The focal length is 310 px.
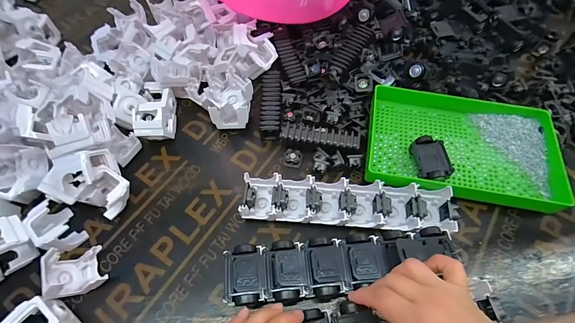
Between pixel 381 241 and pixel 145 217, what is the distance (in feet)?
0.986

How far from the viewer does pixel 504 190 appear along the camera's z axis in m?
0.403

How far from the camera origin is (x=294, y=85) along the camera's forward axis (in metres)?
0.493

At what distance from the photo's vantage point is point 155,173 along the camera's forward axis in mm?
444

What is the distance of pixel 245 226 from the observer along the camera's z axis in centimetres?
40.2

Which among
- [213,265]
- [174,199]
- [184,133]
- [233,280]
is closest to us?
[233,280]

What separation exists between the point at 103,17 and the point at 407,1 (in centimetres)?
59.7

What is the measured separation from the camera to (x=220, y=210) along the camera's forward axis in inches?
16.30

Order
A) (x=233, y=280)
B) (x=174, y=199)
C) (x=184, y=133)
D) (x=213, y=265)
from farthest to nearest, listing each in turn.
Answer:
(x=184, y=133), (x=174, y=199), (x=213, y=265), (x=233, y=280)

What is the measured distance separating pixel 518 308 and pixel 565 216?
146 mm

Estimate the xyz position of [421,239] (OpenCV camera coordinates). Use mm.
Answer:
(150, 88, 348)

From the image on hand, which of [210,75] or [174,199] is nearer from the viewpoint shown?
[174,199]

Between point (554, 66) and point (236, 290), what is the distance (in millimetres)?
592

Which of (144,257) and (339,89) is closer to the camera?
(144,257)

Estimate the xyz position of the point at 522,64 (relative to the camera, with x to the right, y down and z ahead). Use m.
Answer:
(0.407, -0.169, 0.537)

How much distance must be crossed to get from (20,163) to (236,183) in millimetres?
286

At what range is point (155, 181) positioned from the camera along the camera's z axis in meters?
0.437

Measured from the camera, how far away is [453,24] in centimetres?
55.5

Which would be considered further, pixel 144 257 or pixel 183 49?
pixel 183 49

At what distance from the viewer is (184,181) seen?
17.20 inches

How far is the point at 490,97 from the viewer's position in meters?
0.478

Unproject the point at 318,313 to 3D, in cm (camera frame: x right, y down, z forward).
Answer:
(3.1, 15.4, 31.4)

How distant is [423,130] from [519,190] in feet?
0.462
